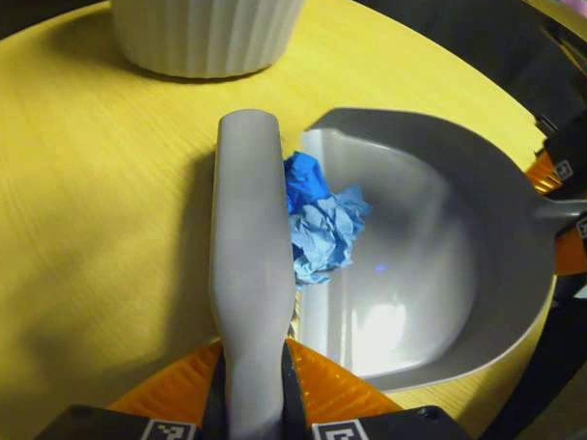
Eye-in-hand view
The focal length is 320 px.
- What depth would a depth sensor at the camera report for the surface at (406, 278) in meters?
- 0.167 m.
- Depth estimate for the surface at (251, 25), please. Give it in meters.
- 0.165 m.
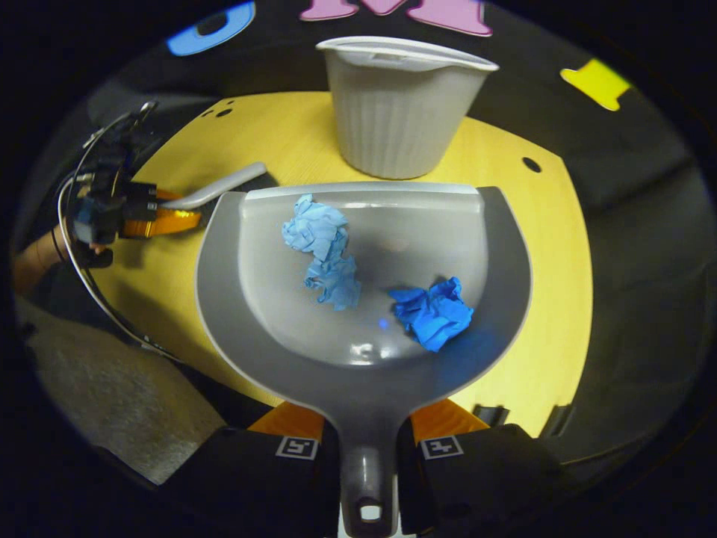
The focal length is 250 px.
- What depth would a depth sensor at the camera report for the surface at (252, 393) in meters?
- 0.250 m.
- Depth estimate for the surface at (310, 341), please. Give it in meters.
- 0.158 m.
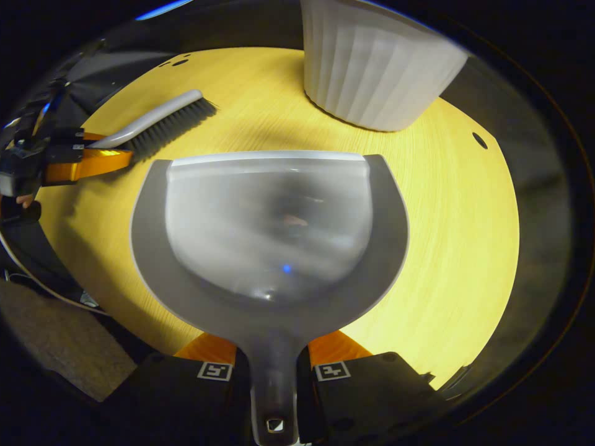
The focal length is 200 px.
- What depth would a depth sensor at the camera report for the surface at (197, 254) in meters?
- 0.152 m.
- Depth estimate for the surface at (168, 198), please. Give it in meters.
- 0.156 m.
